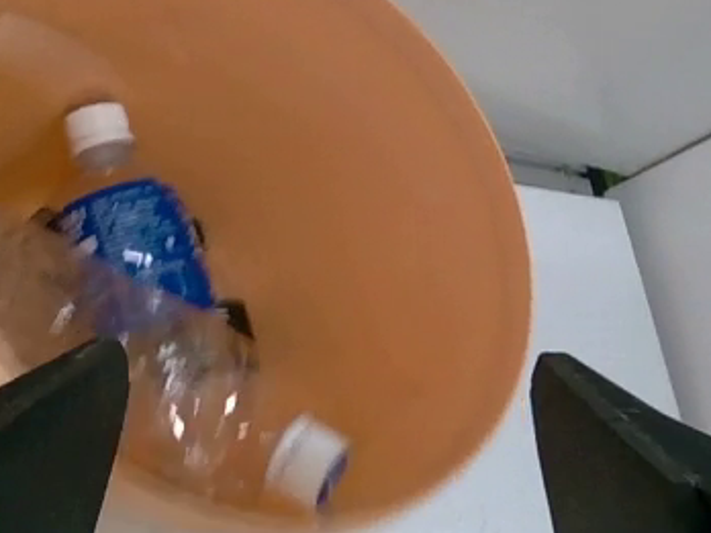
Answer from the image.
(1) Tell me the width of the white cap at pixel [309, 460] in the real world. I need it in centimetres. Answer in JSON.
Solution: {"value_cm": 2.8}
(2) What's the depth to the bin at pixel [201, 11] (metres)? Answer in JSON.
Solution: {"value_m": 0.349}
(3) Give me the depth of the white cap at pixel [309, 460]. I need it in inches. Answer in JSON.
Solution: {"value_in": 12.1}
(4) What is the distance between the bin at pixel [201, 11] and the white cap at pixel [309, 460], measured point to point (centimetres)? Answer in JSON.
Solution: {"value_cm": 19.7}
